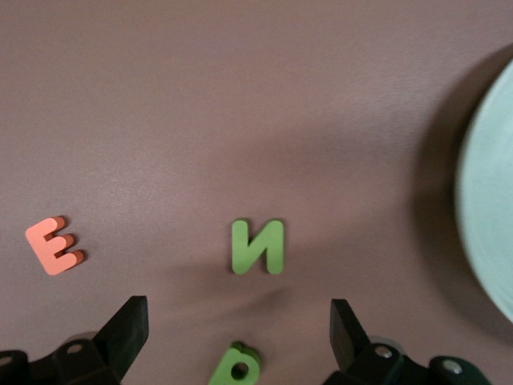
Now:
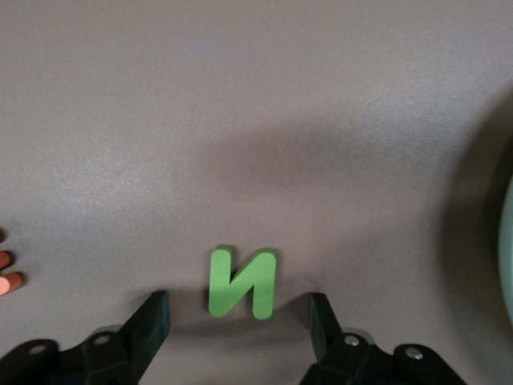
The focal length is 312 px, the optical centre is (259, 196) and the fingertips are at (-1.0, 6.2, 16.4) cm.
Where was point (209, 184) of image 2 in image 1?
[226, 170]
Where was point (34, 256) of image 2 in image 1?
[91, 236]
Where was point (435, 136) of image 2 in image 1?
[409, 133]
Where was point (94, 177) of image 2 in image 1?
[136, 171]
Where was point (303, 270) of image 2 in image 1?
[305, 234]
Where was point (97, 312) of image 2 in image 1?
[143, 278]
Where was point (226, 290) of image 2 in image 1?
[245, 252]
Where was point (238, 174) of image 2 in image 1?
[249, 161]
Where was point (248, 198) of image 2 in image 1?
[258, 179]
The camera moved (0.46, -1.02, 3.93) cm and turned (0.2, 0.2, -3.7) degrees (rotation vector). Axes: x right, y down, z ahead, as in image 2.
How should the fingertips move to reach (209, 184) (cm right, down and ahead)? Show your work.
Same point in image 1: (226, 170)
Lens distortion: small
Without the rotation = (226, 170) rotated by (-0.2, -0.2, 3.7) degrees = (227, 169)
Parallax in x = 227 − 209 = 18 px
Pixels from centre = 227 − 259 = -32 px
Depth = (focal length × move right − pixels from centre × move ahead) ÷ parallax = (312 × 0.46 − (-32) × 3.93) ÷ 18 = (143.52 − (-125.76)) ÷ 18 = 269.28 ÷ 18 = 15.0 cm
Right of the camera = (x − centre x) × depth ÷ focal length = (209 − 259) × 15.0 ÷ 312 = -2.4 cm
Down from the camera = (y − centre y) × depth ÷ focal length = (184 − 196) × 15.0 ÷ 312 = -0.6 cm
Offset = (right, down, depth) − fingertips = (-2.4, -0.6, 15.0) − (-1.0, 6.2, 16.4) = (-1.4, -6.8, -1.4) cm
Would the fingertips close on that exact spot? no
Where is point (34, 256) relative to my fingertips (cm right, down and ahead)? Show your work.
Same point in image 1: (91, 236)
Lens distortion: small
Without the rotation = (91, 236) rotated by (-0.2, -0.2, 3.7) degrees = (87, 226)
Parallax in x = 87 − 34 = 53 px
Pixels from centre = 87 − 259 = -172 px
Depth = (focal length × move right − pixels from centre × move ahead) ÷ parallax = (312 × 0.46 − (-172) × 3.93) ÷ 53 = (143.52 − (-675.96)) ÷ 53 = 819.48 ÷ 53 = 15.5 cm
Right of the camera = (x − centre x) × depth ÷ focal length = (34 − 259) × 15.5 ÷ 312 = -11.2 cm
Down from the camera = (y − centre y) × depth ÷ focal length = (256 − 196) × 15.5 ÷ 312 = 3.0 cm
Offset = (right, down, depth) − fingertips = (-11.2, 3.0, 15.5) − (-1.0, 6.2, 16.4) = (-10.2, -3.2, -0.9) cm
Would the fingertips close on that exact spot? no
